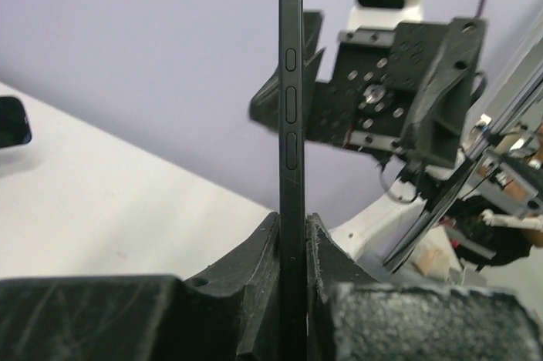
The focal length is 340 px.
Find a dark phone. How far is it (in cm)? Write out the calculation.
Position in the image: (1, 120)
Endpoints: (2, 96), (4, 147)
Size in the image = √((4 − 2)² + (147 − 96)²) = 51 px
Physical size ≈ 7.3 cm
Depth = focal length × physical size ÷ size in the image = 340 × 7.3 ÷ 51 = 48.7 cm
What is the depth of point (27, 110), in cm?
67.8
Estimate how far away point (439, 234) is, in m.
1.167
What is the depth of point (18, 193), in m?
0.509
